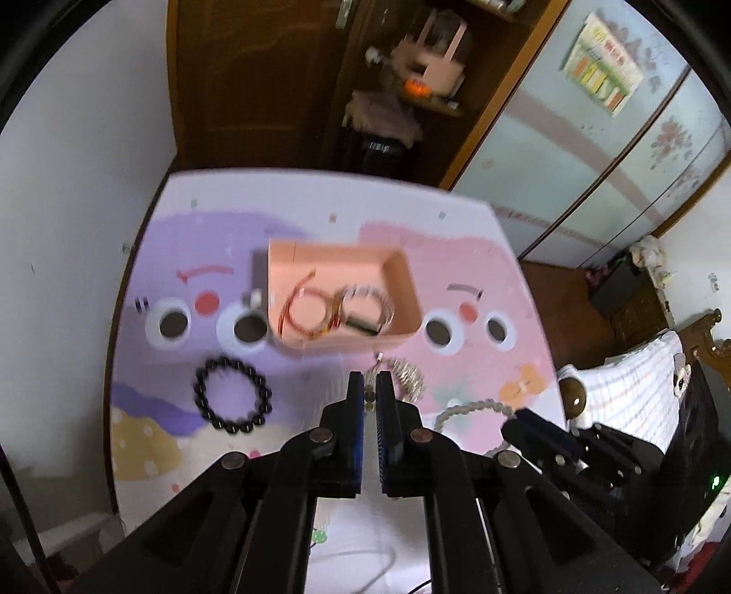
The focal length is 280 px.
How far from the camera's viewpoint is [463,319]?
0.401m

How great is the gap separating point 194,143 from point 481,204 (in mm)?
1518

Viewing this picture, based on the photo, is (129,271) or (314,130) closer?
(129,271)

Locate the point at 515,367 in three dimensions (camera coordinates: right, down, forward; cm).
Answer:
(23.7, 8.9, 39.0)

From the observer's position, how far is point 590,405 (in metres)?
0.583

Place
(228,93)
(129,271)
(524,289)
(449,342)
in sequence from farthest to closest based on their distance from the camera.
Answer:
(228,93), (129,271), (524,289), (449,342)

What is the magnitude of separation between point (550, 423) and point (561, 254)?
6.312 feet

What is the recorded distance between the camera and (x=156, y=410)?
23.7cm

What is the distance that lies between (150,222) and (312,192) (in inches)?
10.80

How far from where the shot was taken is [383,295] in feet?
1.228

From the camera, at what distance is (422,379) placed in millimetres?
326

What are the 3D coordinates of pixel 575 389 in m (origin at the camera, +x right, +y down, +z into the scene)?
(0.526, 0.198, 0.531)

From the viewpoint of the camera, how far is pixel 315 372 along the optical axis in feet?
1.024

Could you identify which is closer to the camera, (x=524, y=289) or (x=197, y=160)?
(x=524, y=289)

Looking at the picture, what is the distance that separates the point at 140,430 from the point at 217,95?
148.1 cm

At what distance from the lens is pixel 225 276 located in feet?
1.085

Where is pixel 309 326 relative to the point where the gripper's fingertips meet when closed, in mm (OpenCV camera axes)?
(-63, -15, 196)

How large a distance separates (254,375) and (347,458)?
0.239 m

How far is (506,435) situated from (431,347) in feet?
0.686

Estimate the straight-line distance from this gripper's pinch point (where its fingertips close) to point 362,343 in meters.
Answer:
0.167

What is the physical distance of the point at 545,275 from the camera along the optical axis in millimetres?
1628

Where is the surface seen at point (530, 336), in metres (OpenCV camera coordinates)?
(0.290, 0.047, 0.428)

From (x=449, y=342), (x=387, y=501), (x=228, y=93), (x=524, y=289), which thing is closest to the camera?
(x=387, y=501)

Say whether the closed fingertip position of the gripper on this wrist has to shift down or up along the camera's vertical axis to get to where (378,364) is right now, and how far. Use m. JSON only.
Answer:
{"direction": "down", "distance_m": 0.030}

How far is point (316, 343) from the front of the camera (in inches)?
10.86

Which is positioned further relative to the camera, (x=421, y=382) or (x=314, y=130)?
(x=314, y=130)

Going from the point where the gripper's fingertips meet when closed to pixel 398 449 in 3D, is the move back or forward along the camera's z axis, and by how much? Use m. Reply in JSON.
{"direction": "back", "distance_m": 0.054}
